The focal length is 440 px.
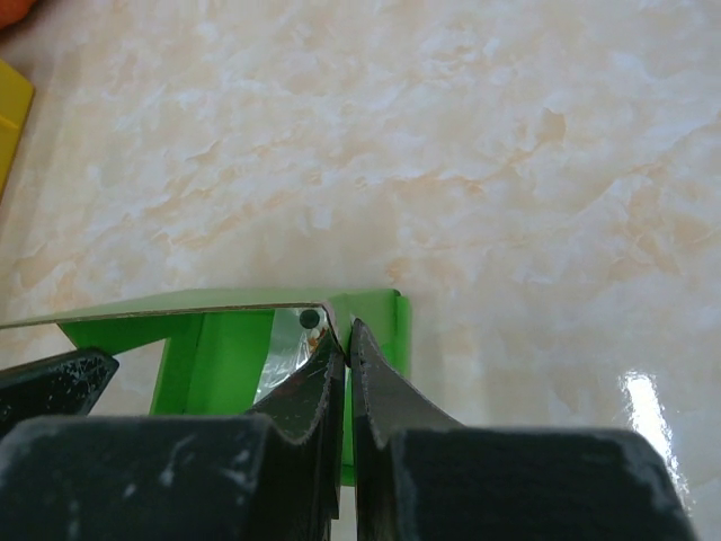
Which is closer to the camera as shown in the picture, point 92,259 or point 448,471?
point 448,471

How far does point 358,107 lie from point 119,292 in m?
0.192

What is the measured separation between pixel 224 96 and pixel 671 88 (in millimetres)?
267

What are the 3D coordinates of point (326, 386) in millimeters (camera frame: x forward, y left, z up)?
(92, 7, -23)

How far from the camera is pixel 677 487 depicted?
0.177m

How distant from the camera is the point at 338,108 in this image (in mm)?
275

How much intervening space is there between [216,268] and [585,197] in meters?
0.208

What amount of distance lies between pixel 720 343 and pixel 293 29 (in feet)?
1.005

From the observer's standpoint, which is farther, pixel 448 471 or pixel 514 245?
pixel 514 245

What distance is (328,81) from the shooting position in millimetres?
283

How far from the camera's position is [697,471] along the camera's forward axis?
177 millimetres

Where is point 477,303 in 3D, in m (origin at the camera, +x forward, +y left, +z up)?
(0.219, -0.058, -0.015)

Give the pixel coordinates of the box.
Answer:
(377, 327)

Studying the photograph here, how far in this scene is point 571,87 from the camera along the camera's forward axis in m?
0.237

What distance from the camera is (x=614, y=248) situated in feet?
0.685

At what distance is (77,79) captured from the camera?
354 mm

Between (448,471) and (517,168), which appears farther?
(517,168)

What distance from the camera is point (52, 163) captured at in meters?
0.334
